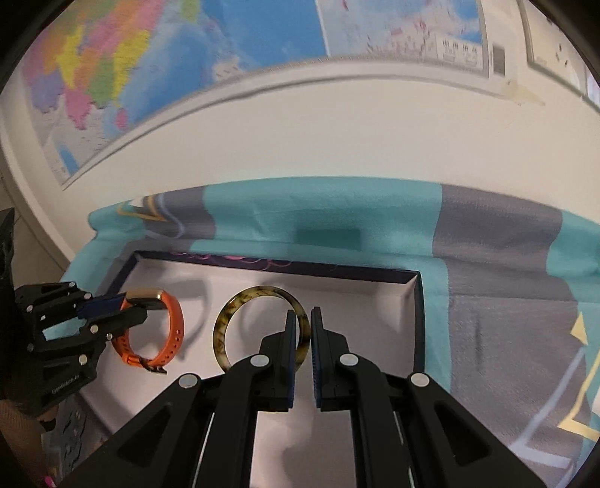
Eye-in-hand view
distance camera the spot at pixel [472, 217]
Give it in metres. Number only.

0.170

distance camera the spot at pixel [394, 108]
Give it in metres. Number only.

0.145

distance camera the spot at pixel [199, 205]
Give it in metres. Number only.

0.256

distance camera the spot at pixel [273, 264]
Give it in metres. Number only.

0.171

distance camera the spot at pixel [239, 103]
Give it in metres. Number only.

0.173

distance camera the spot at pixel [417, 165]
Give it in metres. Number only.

0.175

